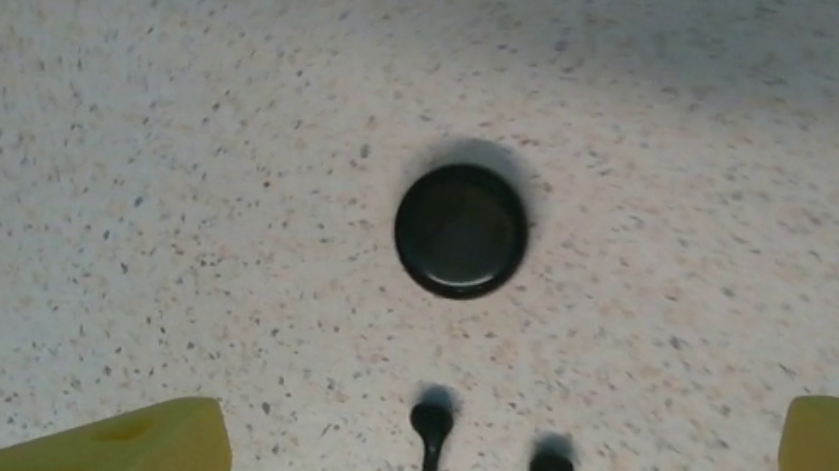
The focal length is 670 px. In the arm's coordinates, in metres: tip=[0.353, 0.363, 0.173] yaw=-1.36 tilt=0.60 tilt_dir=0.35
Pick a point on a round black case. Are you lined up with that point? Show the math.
Round black case: at (463, 231)
Where the gripper would land if it went straight down: (542, 330)
Offset right in the image ≈ -0.026 m
Offset up in the image ≈ 0.036 m
Image right, in the arm's axes = (cos(yaw), sin(yaw)) = (cos(-1.36), sin(-1.36)) = (0.209, -0.978)
Image up, in the arm's axes = (-sin(yaw), cos(yaw)) = (0.978, 0.209)
Move = offset right · image right + offset up · image up = -0.026 · (0.209, -0.978) + 0.036 · (0.978, 0.209) = (0.030, 0.033) m
Target = tip + move = (0.353, 0.363) + (0.030, 0.033) = (0.383, 0.396) m
Length of the move = √(0.030² + 0.033²) = 0.045 m
Lined up (within 0.02 m)? 0.045 ≥ 0.02, so no
